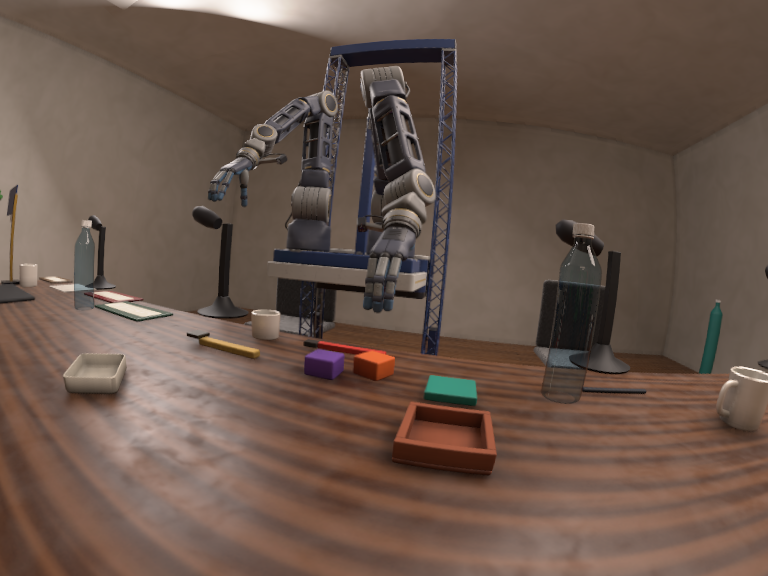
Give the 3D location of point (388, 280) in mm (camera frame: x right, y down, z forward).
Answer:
(6, -10, 434)

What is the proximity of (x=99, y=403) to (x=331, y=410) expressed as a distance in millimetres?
294

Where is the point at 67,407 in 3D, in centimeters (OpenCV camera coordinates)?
(-36.2, 13.7, 22.5)

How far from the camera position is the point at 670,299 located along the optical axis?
11.490 feet

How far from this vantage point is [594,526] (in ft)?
0.544

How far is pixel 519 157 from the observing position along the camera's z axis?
3954 millimetres

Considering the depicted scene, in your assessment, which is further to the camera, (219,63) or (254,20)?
(219,63)

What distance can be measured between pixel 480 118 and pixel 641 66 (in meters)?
2.404

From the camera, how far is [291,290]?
8.034ft

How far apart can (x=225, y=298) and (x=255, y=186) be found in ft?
15.533

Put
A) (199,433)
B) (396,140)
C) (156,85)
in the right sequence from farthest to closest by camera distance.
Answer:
(156,85) > (396,140) > (199,433)

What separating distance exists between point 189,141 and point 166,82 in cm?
100.9

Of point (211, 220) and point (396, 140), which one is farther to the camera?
point (211, 220)

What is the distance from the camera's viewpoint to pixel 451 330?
433.2 cm

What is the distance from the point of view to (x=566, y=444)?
299 mm

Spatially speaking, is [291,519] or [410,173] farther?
[410,173]

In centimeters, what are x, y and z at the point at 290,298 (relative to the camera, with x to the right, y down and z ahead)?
(-73.0, 8.2, 245.5)

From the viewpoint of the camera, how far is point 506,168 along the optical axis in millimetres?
4011

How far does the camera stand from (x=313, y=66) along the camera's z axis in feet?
9.762

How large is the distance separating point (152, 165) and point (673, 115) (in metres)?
6.535

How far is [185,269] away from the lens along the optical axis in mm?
4145

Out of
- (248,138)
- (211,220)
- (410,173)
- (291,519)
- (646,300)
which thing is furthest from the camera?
(248,138)

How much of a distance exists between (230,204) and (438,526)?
568.5cm
